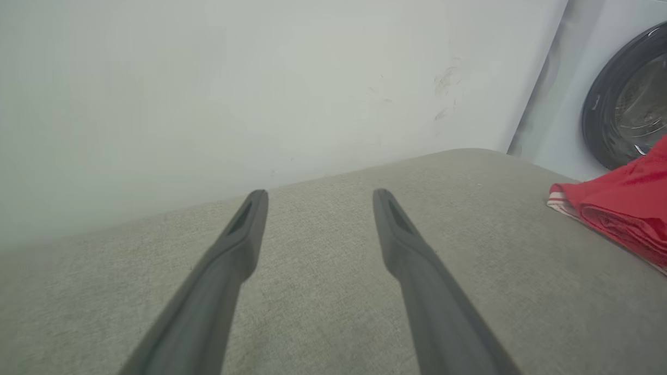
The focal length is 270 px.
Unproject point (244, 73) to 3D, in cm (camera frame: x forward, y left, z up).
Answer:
(40.1, 13.6, 17.6)

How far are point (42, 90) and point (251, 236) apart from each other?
1.293 feet

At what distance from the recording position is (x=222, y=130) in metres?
0.420

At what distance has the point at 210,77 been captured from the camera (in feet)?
1.239

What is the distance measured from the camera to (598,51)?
2.251 ft

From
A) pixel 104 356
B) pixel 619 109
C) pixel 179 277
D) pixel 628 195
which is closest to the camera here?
pixel 104 356

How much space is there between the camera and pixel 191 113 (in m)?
0.385

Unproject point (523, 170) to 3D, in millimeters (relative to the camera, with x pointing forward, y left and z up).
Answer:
(431, -307, 28)

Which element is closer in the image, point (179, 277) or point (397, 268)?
point (397, 268)

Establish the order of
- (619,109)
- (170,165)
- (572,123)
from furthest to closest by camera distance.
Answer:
1. (572,123)
2. (619,109)
3. (170,165)

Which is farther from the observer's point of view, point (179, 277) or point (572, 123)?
point (572, 123)

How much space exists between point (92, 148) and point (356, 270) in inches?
14.75

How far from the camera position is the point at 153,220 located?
267 mm

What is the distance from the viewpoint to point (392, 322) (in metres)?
0.178

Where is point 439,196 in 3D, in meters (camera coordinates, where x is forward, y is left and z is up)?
(0.331, -0.129, -0.011)

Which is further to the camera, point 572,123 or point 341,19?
point 572,123

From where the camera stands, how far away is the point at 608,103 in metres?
0.719

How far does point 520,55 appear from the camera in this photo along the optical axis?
2.435 ft

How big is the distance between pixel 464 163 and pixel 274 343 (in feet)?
1.304

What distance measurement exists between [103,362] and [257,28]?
0.411m

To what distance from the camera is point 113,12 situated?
11.42 inches

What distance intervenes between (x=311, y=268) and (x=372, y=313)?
0.187 ft

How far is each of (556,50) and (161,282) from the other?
1091 millimetres
